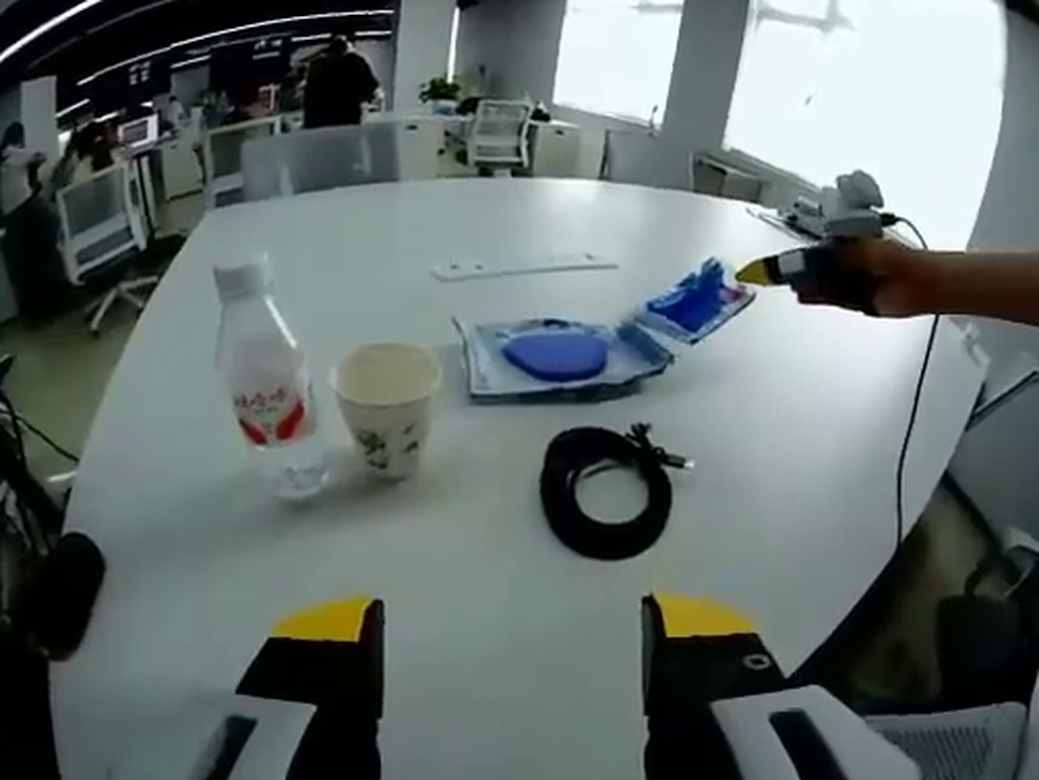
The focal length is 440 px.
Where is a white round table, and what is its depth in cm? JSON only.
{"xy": [460, 580], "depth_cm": 25.7}
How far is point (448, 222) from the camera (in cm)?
74.0
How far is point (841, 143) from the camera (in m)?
1.621
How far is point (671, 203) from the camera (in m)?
1.115
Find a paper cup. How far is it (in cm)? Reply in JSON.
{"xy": [388, 408], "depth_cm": 25.7}
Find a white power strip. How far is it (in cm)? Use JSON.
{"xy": [526, 267], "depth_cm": 61.3}
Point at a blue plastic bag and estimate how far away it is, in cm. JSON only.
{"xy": [595, 346], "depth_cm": 44.8}
